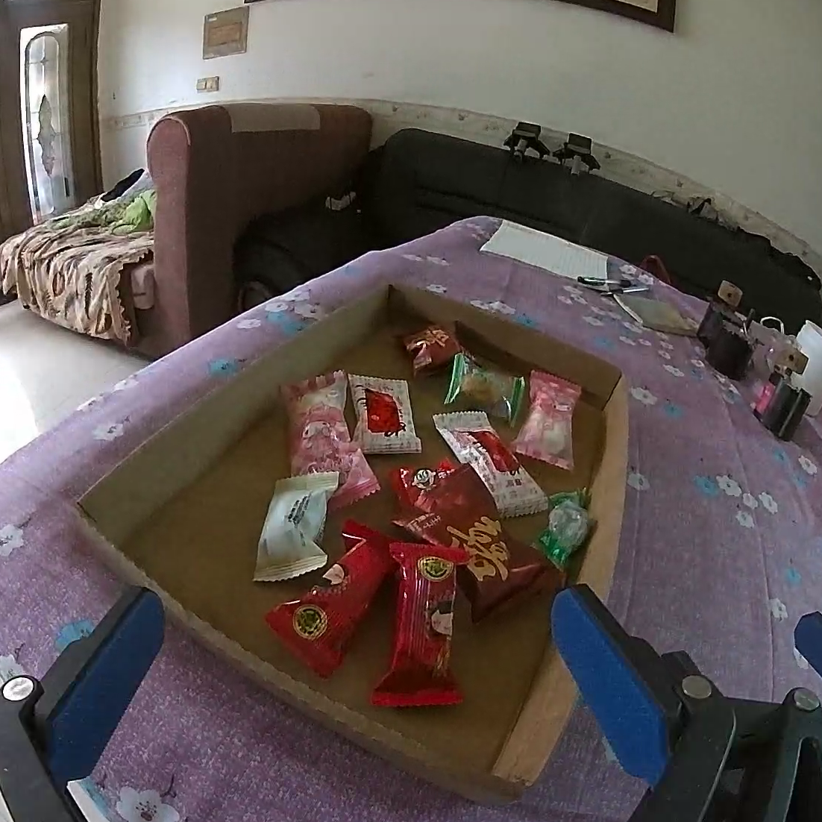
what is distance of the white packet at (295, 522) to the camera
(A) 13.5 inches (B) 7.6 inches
B

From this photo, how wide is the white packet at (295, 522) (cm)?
2.5 centimetres

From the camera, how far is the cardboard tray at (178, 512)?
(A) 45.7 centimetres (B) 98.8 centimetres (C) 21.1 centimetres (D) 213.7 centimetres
C

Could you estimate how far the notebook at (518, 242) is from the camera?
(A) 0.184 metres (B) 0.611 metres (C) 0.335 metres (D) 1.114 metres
B

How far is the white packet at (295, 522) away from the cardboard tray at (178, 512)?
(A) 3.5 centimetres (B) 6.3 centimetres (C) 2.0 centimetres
B

